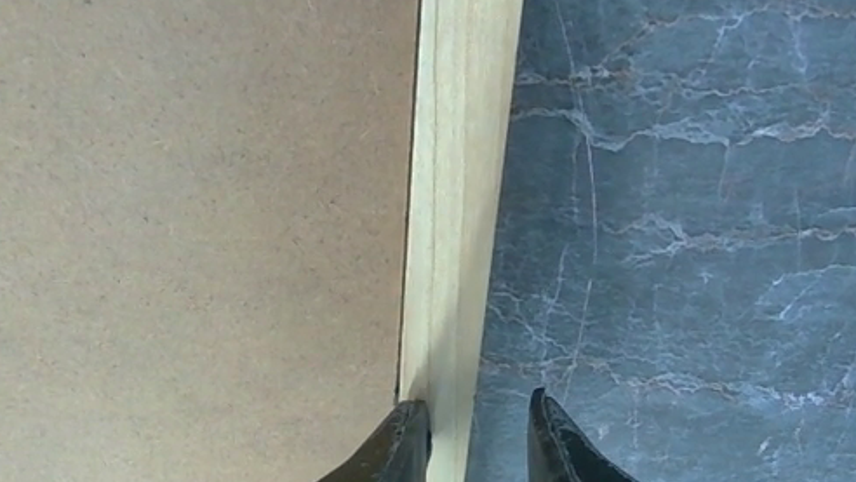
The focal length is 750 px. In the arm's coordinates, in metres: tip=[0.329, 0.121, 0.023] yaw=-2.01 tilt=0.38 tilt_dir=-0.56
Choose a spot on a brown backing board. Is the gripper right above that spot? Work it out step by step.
Brown backing board: at (80, 115)
Going straight down, the gripper lands at: (475, 394)
Offset right in the image ≈ -0.068 m
Offset up in the image ≈ 0.056 m
Image right, in the arm's axes = (cos(yaw), sin(yaw)) = (cos(-2.01), sin(-2.01)) = (-0.425, -0.905)
Image up, in the arm's axes = (-sin(yaw), cos(yaw)) = (0.905, -0.425)
Move = offset right * image right + offset up * image up = -0.068 * (-0.425, -0.905) + 0.056 * (0.905, -0.425) = (0.080, 0.038) m
Target = tip + move = (0.329, 0.121) + (0.080, 0.038) = (0.409, 0.159) m
Length of the move = sqrt(0.080^2 + 0.038^2) = 0.089 m
Lined up (within 0.02 m)? 0.089 >= 0.02, so no
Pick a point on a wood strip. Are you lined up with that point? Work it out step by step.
Wood strip: at (444, 317)
Going straight down, the gripper lands at: (475, 394)
Offset right in the image ≈ -0.006 m
Offset up in the image ≈ 0.017 m
Image right, in the arm's axes = (cos(yaw), sin(yaw)) = (cos(-2.01), sin(-2.01)) = (-0.425, -0.905)
Image up, in the arm's axes = (-sin(yaw), cos(yaw)) = (0.905, -0.425)
Move = offset right * image right + offset up * image up = -0.006 * (-0.425, -0.905) + 0.017 * (0.905, -0.425) = (0.018, -0.002) m
Target = tip + move = (0.329, 0.121) + (0.018, -0.002) = (0.347, 0.119) m
Length of the move = sqrt(0.018^2 + (-0.002)^2) = 0.018 m
Lined up (within 0.02 m)? 0.018 < 0.02, so yes
